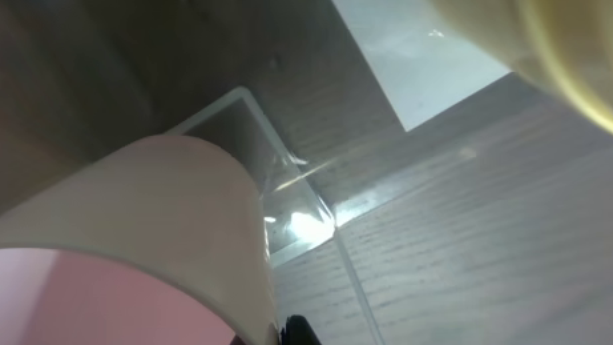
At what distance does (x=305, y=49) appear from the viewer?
156 mm

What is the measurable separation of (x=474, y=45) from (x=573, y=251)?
101mm

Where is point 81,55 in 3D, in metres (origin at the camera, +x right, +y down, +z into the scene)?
(-0.083, -0.043, 0.152)

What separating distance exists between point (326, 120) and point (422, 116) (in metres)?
0.04

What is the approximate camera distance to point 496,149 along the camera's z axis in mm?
173

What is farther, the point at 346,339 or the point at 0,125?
the point at 346,339

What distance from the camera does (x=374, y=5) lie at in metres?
0.15

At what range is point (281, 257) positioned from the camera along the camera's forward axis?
0.19m

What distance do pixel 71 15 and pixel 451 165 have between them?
0.15 metres

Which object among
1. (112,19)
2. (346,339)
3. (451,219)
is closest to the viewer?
(112,19)

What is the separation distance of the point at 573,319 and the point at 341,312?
10.6cm

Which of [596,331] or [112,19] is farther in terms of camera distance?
[596,331]

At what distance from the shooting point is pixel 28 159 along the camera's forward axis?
16.6 cm

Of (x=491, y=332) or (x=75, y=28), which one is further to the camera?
(x=491, y=332)

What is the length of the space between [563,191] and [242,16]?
142mm

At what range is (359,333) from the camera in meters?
0.20

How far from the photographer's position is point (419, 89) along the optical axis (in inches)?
6.42

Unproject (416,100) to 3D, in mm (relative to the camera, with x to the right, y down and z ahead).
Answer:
(40, -26, 164)

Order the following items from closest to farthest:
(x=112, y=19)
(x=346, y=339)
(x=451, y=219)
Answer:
(x=112, y=19), (x=451, y=219), (x=346, y=339)

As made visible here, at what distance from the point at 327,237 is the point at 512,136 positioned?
8.2 centimetres

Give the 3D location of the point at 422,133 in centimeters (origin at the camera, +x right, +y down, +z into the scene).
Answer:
(4.4, -1.5, 17.0)

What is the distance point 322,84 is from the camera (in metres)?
0.16

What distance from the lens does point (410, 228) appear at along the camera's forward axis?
185 mm
